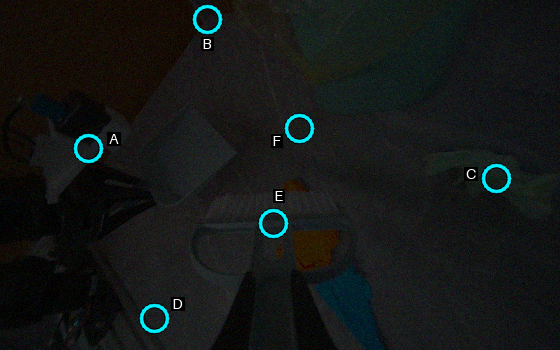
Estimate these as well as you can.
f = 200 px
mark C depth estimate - 201 millimetres
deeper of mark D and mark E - Mark D
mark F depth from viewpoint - 363 millimetres
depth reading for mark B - 679 millimetres
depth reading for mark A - 180 millimetres
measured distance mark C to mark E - 246 millimetres
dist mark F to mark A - 289 millimetres
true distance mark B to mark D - 799 millimetres
